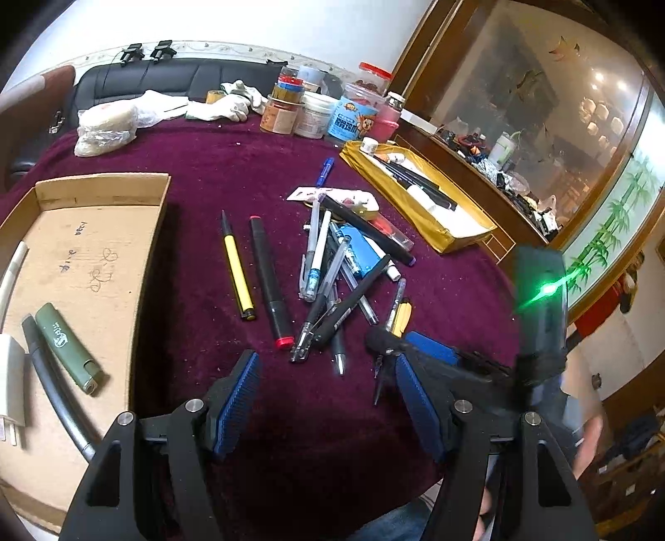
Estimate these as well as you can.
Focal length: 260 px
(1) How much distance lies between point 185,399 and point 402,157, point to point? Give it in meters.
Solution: 0.656 m
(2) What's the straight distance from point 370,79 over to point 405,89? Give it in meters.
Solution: 1.248 m
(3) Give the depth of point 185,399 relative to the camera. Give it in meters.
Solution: 0.133 m
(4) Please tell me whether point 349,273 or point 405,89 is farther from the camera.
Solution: Point 405,89
